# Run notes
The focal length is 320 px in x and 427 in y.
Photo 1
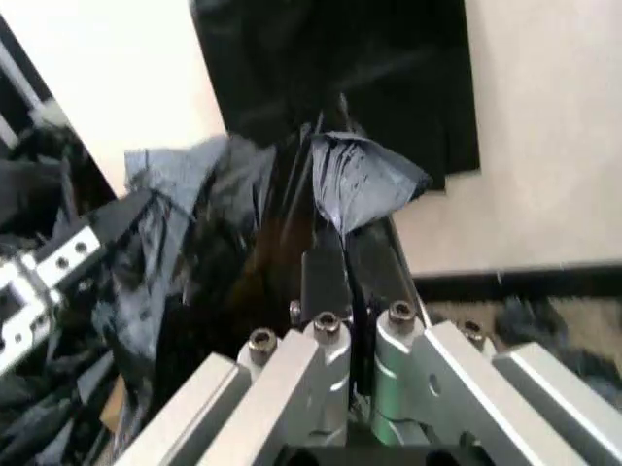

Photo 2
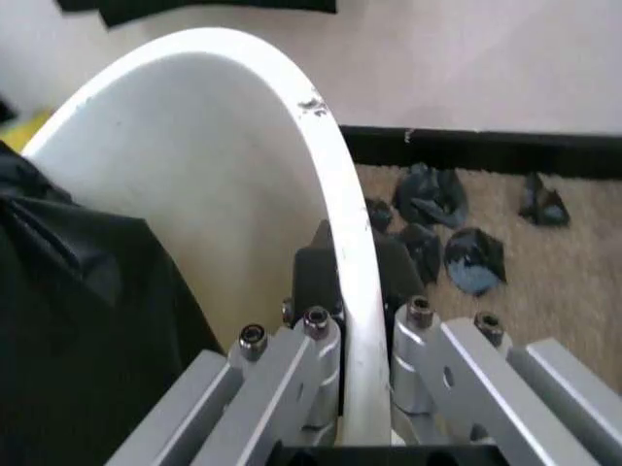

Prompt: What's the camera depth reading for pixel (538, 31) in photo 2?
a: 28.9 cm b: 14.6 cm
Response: a: 28.9 cm

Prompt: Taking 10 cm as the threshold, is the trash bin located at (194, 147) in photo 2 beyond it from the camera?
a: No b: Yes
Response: b: Yes

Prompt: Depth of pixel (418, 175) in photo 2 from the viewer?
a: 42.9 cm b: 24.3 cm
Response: a: 42.9 cm

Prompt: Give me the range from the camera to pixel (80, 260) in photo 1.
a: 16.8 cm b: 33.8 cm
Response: a: 16.8 cm

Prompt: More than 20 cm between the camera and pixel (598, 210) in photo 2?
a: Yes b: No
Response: a: Yes

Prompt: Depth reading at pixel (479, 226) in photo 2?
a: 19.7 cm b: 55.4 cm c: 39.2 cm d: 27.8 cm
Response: c: 39.2 cm

